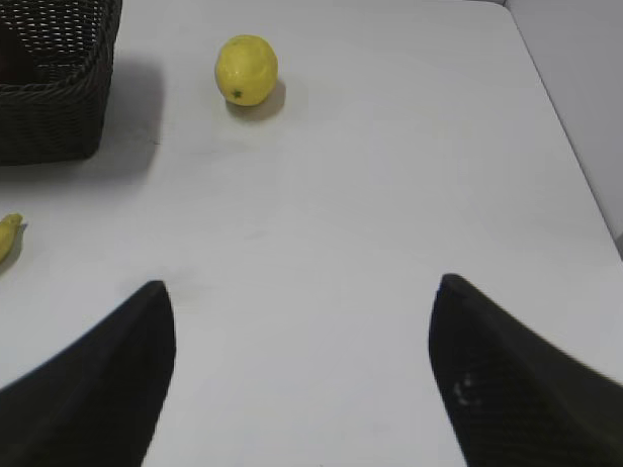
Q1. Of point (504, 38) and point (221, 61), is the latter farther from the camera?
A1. no

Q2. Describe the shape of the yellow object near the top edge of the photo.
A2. It is rounded, roughly like a ball or a slightly elongated fruit.

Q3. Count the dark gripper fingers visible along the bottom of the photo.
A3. There are two dark gripper fingers.

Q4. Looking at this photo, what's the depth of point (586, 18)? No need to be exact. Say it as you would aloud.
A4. forty-seven centimetres

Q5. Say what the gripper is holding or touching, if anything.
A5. Nothing

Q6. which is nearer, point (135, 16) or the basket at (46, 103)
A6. the basket at (46, 103)

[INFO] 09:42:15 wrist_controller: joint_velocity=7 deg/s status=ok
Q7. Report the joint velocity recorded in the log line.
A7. The joint velocity is 7 deg/s.

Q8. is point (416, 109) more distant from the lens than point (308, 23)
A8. no

